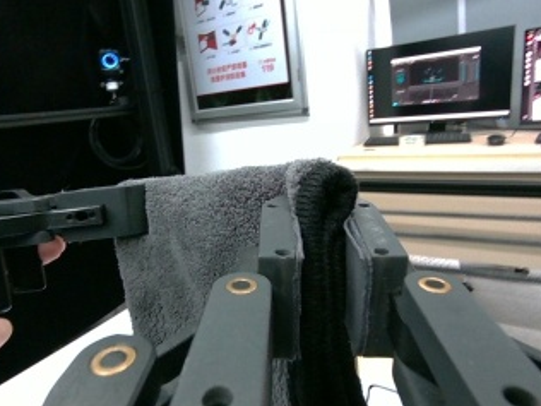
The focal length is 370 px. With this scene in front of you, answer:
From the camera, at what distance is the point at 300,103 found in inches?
60.49

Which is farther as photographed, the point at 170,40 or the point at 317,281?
the point at 170,40

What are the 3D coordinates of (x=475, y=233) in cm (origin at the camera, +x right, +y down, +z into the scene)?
(76.4, 11.5, 136.1)

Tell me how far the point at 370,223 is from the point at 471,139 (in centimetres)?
165.3

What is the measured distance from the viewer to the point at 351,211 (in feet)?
0.312

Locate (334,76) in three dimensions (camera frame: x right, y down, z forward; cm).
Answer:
(26.6, -52.4, 152.6)

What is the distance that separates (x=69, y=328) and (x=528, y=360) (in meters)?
1.822

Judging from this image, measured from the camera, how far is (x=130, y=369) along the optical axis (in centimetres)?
5.2

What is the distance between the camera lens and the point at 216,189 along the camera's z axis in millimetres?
157

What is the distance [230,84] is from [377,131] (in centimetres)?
78.8

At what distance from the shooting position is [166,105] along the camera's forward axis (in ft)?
5.373

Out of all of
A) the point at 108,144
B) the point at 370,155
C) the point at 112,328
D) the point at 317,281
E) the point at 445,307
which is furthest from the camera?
the point at 108,144

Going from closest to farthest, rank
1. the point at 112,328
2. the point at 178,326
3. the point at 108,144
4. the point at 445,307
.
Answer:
the point at 445,307 < the point at 178,326 < the point at 112,328 < the point at 108,144

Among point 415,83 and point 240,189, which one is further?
point 415,83

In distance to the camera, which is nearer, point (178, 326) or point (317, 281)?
point (317, 281)

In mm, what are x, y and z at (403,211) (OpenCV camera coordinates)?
(539, 34, 1495)

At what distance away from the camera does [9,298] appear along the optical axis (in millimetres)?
178

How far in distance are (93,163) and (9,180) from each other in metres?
0.321

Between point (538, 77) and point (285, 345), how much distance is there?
1769 mm

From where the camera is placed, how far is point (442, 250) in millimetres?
1451

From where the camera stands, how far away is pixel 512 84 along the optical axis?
1488 mm

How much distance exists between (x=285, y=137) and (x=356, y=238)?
1.586 metres

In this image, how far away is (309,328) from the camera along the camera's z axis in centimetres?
8.8
